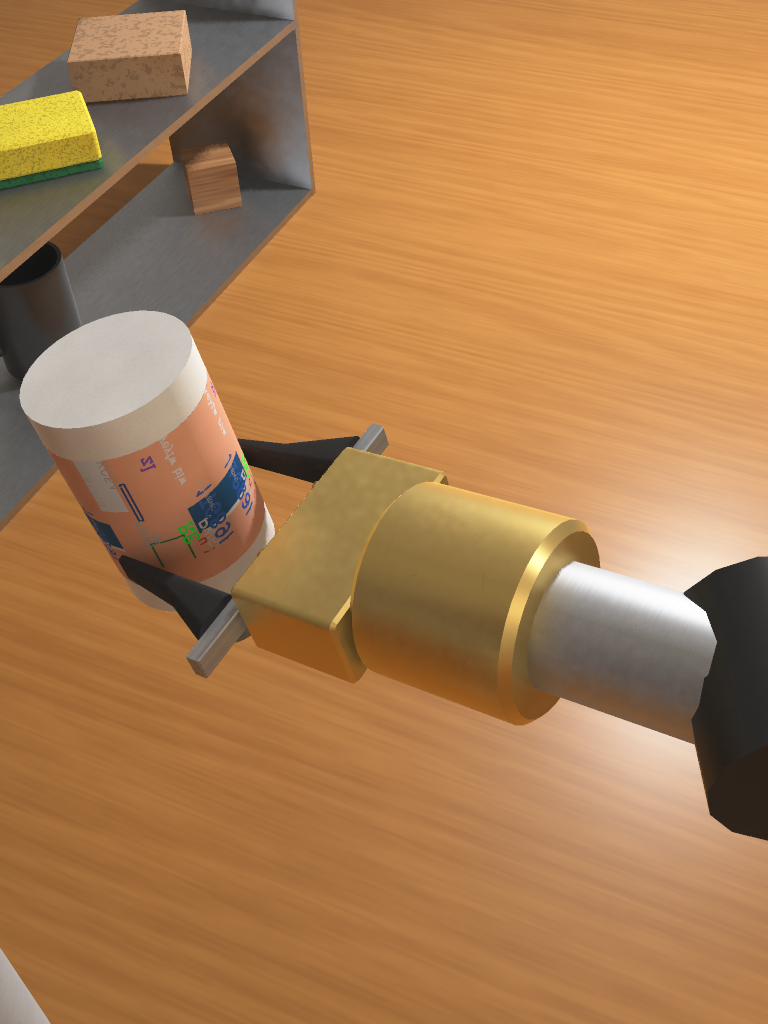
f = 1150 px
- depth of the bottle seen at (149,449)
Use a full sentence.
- Looking through the camera, the bottle seen at (149,449) is about 383mm away.
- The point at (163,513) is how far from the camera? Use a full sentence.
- The z-distance from the camera to the point at (163,513) is 401mm.
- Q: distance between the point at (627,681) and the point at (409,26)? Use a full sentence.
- The point at (409,26) lies at a distance from the point at (627,681) of about 1202mm.
